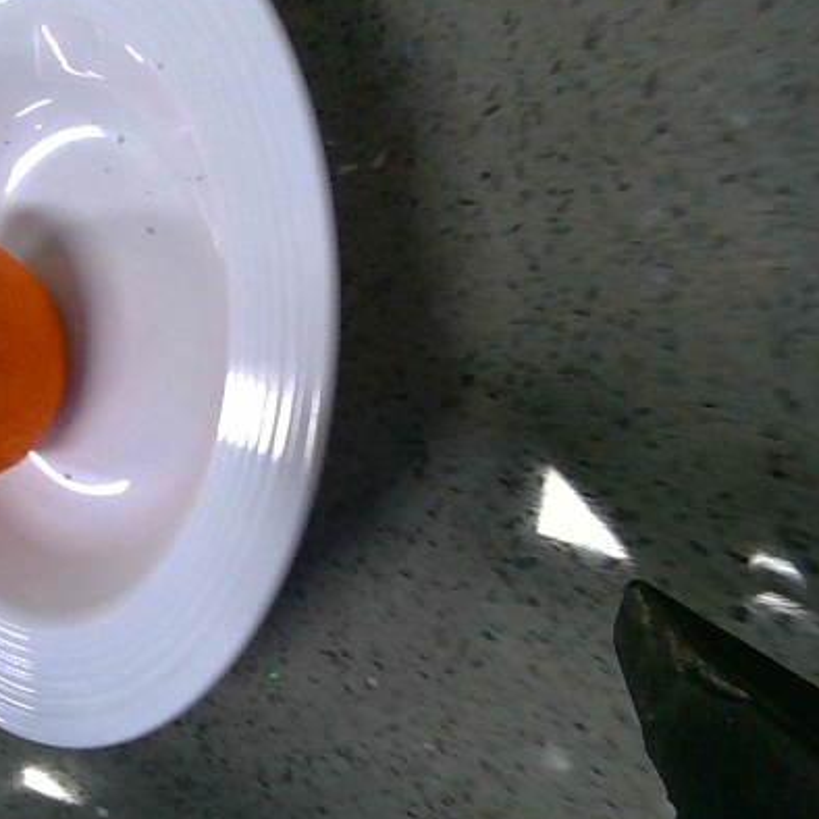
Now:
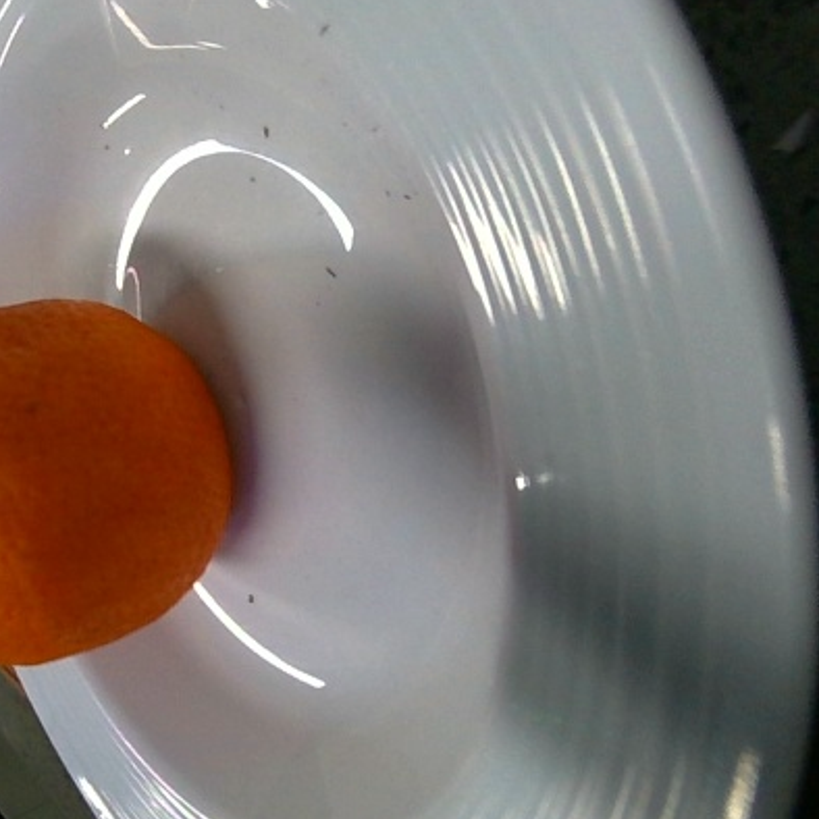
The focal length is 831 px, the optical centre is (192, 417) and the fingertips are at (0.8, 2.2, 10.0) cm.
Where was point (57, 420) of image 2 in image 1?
out of view
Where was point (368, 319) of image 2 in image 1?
[170, 261]
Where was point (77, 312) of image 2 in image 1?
out of view
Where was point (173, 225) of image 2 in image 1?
[47, 199]
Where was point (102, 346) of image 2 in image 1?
out of view
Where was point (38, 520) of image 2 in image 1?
out of view
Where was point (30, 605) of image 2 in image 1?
out of view
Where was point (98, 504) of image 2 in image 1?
out of view
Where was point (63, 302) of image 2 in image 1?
out of view
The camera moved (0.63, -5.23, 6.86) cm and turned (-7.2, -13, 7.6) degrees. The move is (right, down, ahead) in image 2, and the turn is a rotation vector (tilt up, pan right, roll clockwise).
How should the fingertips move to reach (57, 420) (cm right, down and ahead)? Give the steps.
In image 1: out of view, so can't triangulate
Estimated depth: about 14.3 cm
Right of the camera = (x - centre x) * depth / focal length = (57 - 192) * 14.3 / 831 = -2.3 cm
Down from the camera = (y - centre y) * depth / focal length = (420 - 417) * 14.3 / 831 = 0.1 cm
Offset = (right, down, depth) - fingertips = (-2.3, 0.1, 14.3) - (0.8, 2.2, 10.0) = (-3.1, -2.1, 4.3) cm
Between the fingers? no
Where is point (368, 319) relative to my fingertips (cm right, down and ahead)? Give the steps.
In image 1: (170, 261)
Lens distortion: small
Corrected for the turn = (170, 261) rotated by (7.2, 13, -7.6) degrees = (334, 137)
Parallax in y = 137 - 319 = -182 px
Pixels from centre = 137 - 417 = -280 px
Depth = (focal length * move down - pixels from centre * move ahead) / parallax = (831 * (-5.23) - (-280) * 6.86) / (-182) = (-4346.13 - (-1920.8)) / (-182) = -2425.33 / (-182) = 13.3 cm
Right of the camera = (x - centre x) * depth / focal length = (368 - 192) * 13.3 / 831 = 2.8 cm
Down from the camera = (y - centre y) * depth / focal length = (319 - 417) * 13.3 / 831 = -1.6 cm
Offset = (right, down, depth) - fingertips = (2.8, -1.6, 13.3) - (0.8, 2.2, 10.0) = (2.0, -3.8, 3.3) cm
Between the fingers? no
